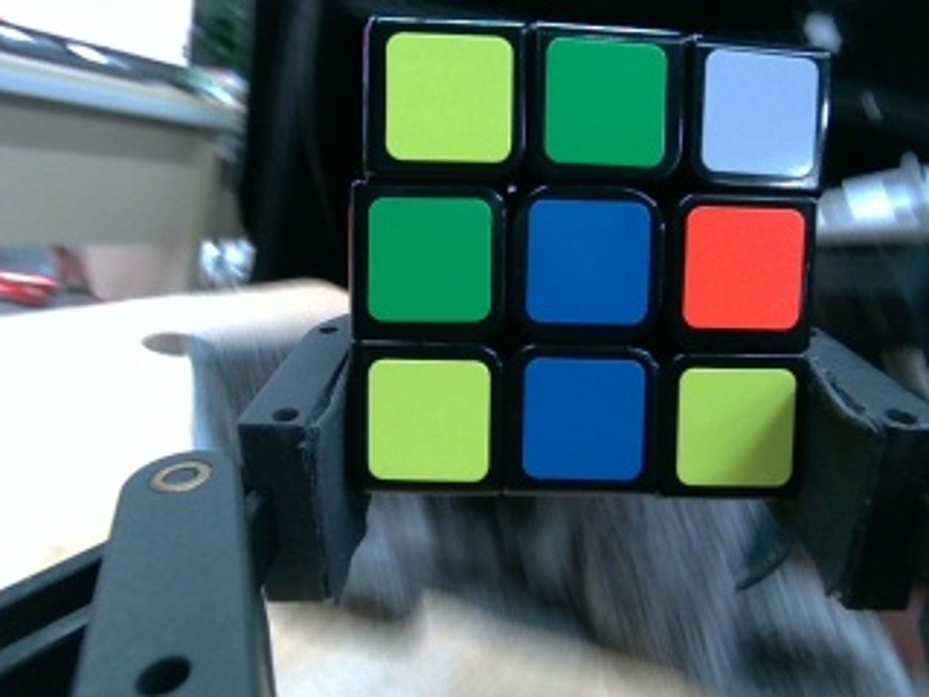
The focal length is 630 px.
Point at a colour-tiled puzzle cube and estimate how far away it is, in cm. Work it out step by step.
Location: (584, 196)
Endpoints: (353, 252), (809, 267)
Apparent size = sqrt((809 - 353)^2 + (267 - 252)^2) = 456 px
True size ≈ 6.0 cm
Distance = focal length * true size / apparent size = 630 * 6.0 / 456 = 8.3 cm
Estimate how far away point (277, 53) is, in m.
1.376
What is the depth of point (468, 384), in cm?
8.4
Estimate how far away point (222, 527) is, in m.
0.062
